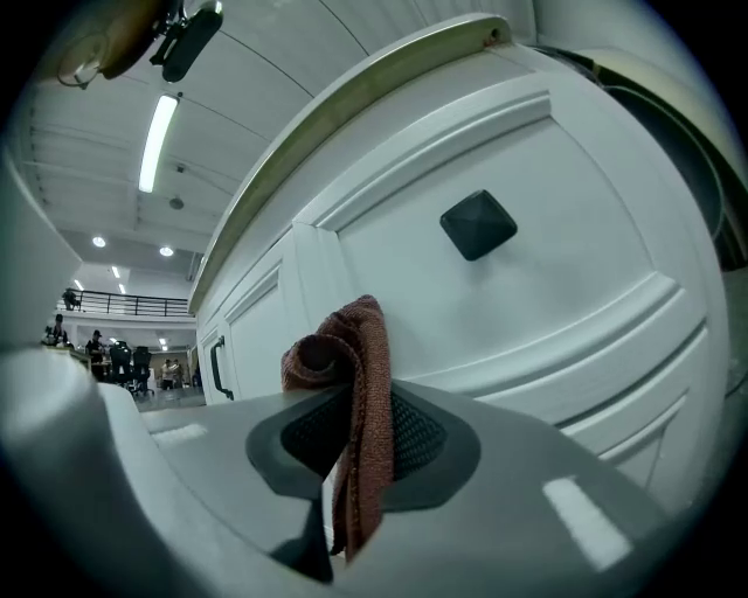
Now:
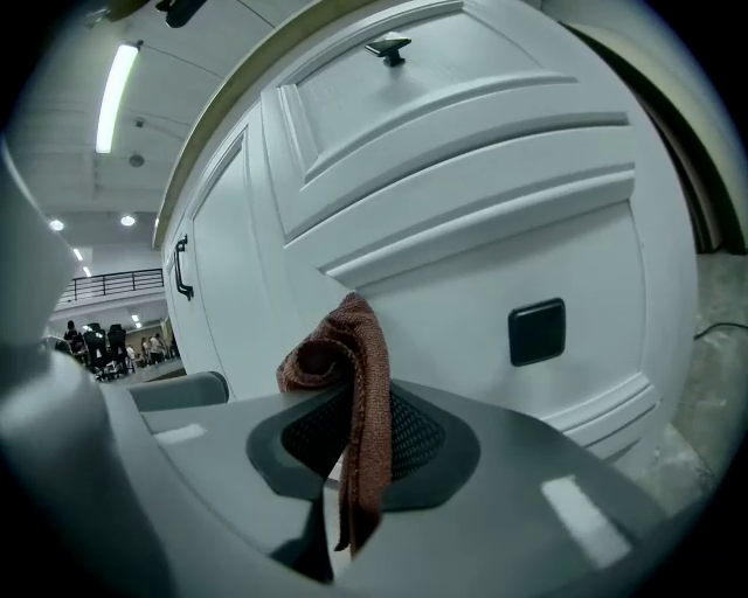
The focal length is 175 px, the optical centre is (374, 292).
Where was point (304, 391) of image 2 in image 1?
on the gripper
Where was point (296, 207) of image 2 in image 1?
hidden
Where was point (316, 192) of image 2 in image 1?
hidden
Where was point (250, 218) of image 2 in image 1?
hidden
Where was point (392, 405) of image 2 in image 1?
on the gripper
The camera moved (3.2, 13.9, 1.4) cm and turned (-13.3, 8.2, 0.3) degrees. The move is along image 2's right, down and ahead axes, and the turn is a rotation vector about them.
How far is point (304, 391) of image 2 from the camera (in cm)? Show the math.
Match in image 1: it moves with the camera, so can't triangulate
Depth ≈ 8.1 cm
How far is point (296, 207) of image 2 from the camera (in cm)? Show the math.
Match in image 1: hidden, so can't triangulate
Depth ≈ 12.0 cm
